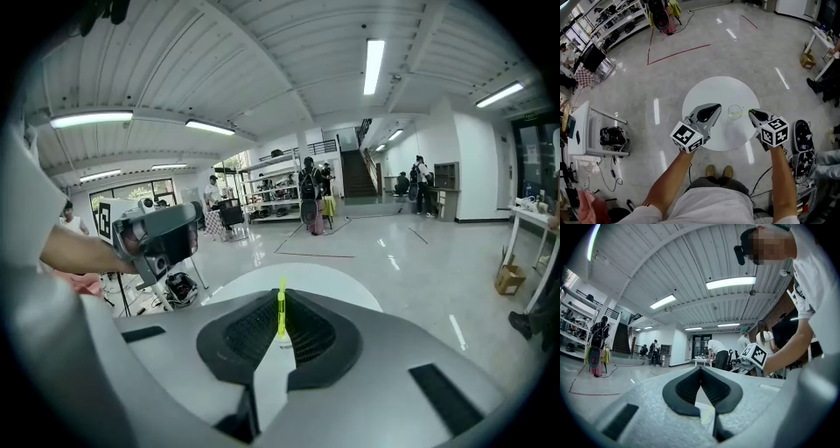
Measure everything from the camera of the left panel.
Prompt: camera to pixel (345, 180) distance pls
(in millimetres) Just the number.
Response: 5945

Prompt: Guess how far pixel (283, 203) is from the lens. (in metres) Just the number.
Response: 4.235

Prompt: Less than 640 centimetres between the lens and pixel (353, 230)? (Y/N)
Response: Y.

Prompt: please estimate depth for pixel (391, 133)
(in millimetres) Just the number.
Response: 3736

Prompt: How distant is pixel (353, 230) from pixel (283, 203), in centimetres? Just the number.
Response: 235.0

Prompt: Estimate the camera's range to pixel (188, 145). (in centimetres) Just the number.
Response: 311.9

